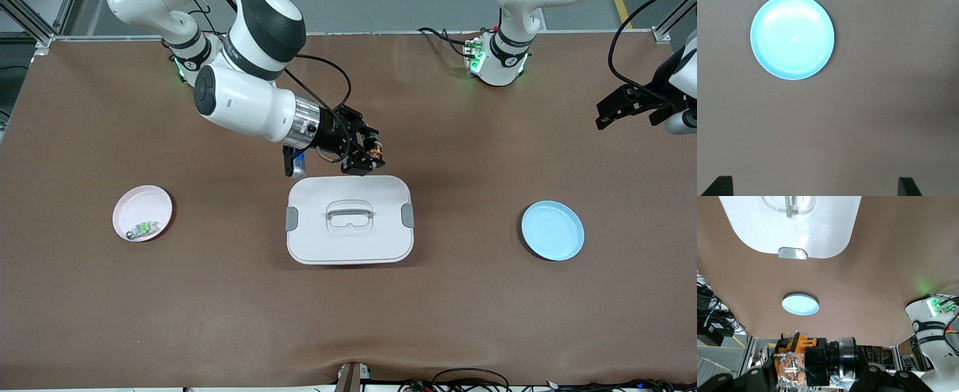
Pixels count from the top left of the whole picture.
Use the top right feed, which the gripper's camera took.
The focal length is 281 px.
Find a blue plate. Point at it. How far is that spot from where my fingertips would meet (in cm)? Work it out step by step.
Where the fingertips would meet: at (815, 193), depth: about 16.4 cm
Blue plate: at (793, 37), depth: about 61.8 cm
Forward = object depth - fingertip depth = 61.8 - 16.4 = 45.4 cm
Right of the fingertips: about -7.7 cm
Down from the fingertips: about -17.2 cm
Straight-line distance = sqrt(forward^2 + right^2 + down^2) = sqrt(45.4^2 + (-7.7)^2 + (-17.2)^2) = 49.2 cm
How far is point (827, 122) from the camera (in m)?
0.66
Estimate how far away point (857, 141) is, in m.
0.66
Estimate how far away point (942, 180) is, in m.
0.67
